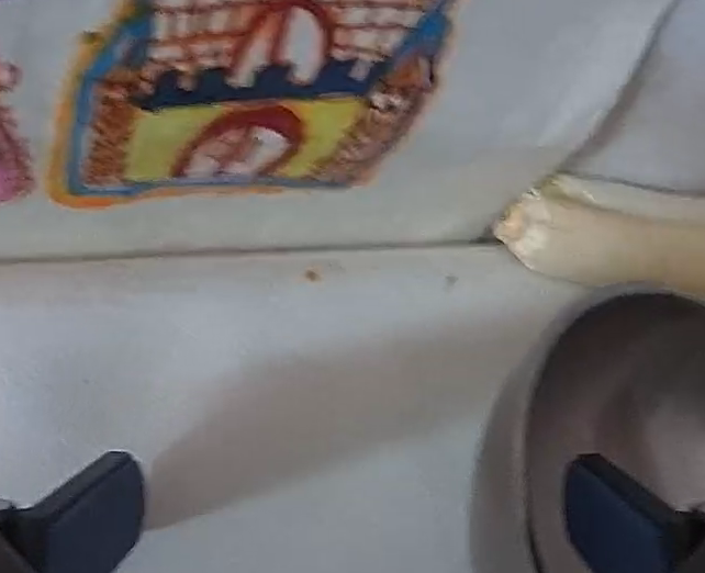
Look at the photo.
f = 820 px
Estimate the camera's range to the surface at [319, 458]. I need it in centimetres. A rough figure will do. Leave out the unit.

19

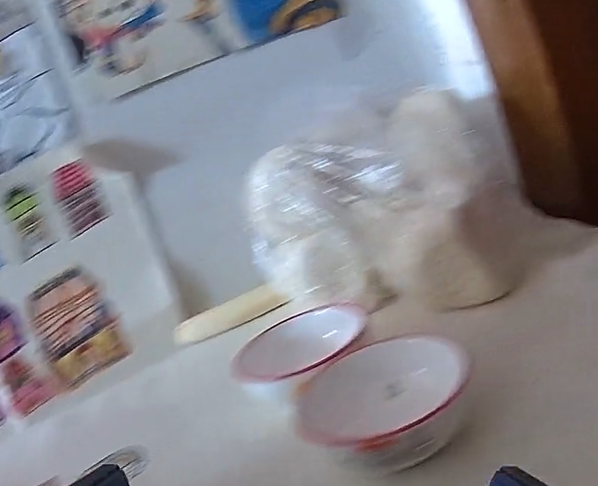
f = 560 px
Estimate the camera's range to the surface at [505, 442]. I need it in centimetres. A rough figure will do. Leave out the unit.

24

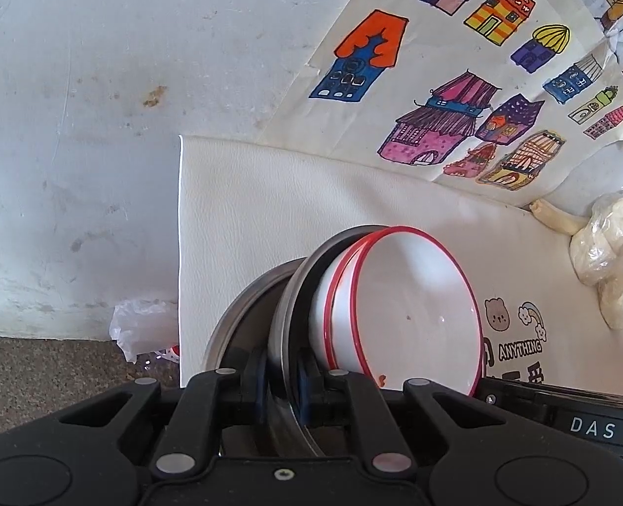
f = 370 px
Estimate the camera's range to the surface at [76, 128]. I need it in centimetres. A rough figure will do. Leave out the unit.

21

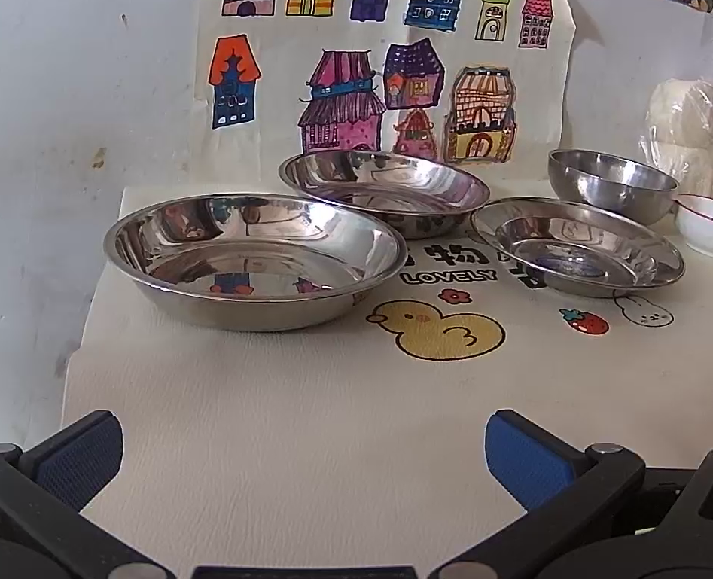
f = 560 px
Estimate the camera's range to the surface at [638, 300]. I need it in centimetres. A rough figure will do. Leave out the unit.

35

